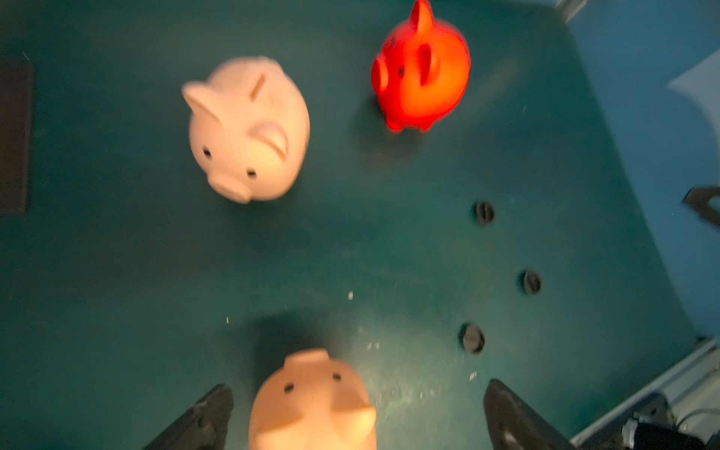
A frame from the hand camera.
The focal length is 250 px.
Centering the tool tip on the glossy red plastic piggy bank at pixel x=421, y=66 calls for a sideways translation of 0.07 meters to the right.
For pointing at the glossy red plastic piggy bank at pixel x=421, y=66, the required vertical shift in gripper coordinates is up.
